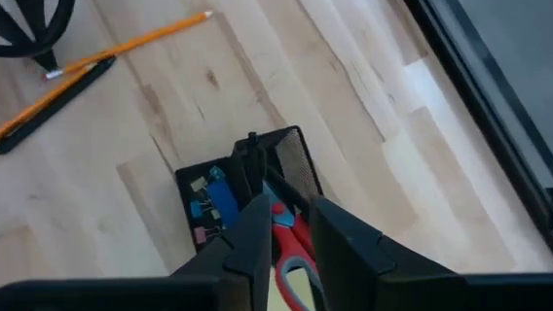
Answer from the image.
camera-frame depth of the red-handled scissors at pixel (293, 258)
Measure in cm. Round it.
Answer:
The camera is 23 cm from the red-handled scissors at pixel (293, 258).
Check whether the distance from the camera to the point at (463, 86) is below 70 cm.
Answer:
Yes.
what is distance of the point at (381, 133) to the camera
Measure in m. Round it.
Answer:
About 0.38 m.
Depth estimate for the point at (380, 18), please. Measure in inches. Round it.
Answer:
It's 16 in away.
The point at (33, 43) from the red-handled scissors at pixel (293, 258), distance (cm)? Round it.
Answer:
Around 30 cm.
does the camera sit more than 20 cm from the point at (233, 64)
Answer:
Yes.
